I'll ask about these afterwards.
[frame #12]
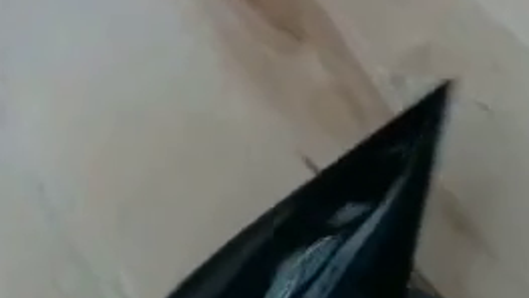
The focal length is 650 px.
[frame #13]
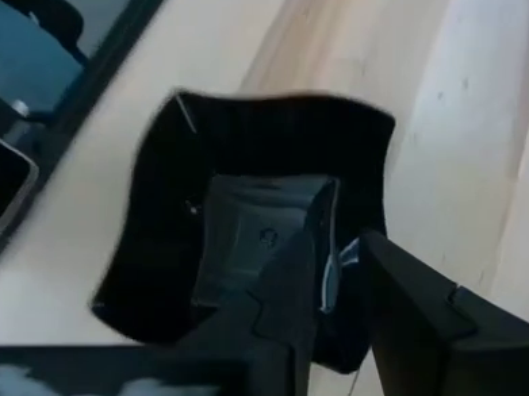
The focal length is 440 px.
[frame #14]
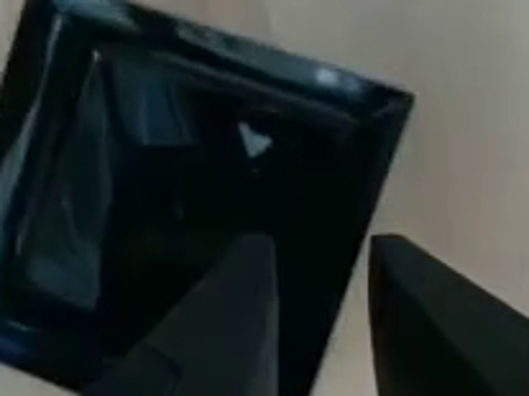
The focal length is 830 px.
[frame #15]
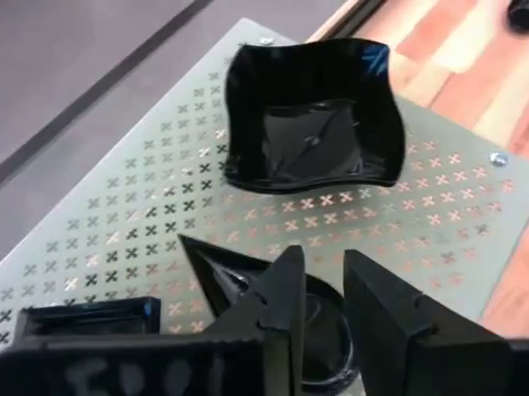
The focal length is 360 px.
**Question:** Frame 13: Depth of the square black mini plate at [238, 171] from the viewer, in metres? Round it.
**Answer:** 0.18

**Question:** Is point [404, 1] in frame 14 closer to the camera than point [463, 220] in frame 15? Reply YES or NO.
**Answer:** YES

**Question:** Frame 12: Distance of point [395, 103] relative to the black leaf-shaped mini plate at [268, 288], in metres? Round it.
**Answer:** 0.04

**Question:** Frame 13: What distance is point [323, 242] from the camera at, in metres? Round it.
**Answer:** 0.16

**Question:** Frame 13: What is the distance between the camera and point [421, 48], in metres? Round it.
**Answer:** 0.19

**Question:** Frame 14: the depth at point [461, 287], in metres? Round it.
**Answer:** 0.09

